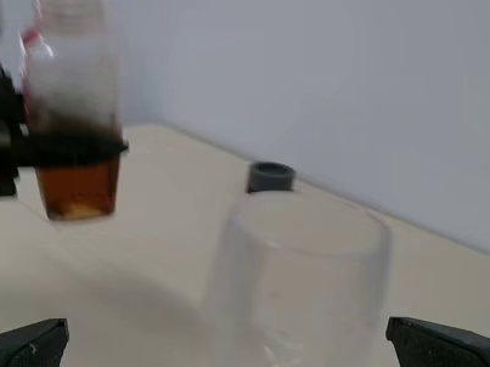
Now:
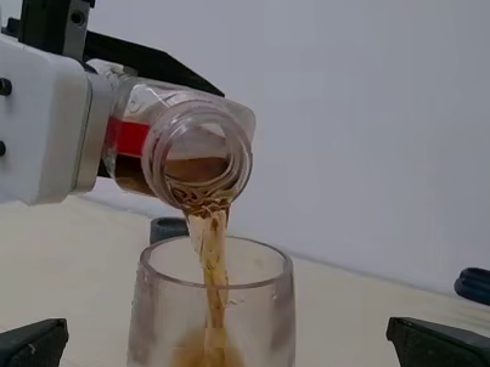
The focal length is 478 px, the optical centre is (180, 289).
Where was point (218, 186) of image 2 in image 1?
moved
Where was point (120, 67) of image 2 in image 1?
moved
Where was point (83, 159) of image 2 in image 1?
moved
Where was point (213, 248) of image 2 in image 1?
moved
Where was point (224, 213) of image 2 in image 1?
moved
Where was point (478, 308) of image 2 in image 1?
out of view
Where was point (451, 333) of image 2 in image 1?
on the gripper
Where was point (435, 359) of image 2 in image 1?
on the gripper
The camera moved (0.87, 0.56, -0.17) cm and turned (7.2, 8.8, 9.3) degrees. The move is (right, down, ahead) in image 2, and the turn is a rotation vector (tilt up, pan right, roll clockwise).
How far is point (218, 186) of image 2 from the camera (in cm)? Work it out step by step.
Same point in image 1: it moved, so can't triangulate
Depth by eye ≈ 15.9 cm
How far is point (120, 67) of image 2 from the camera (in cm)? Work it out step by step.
Same point in image 1: it moved, so can't triangulate
Depth by eye ≈ 18.8 cm
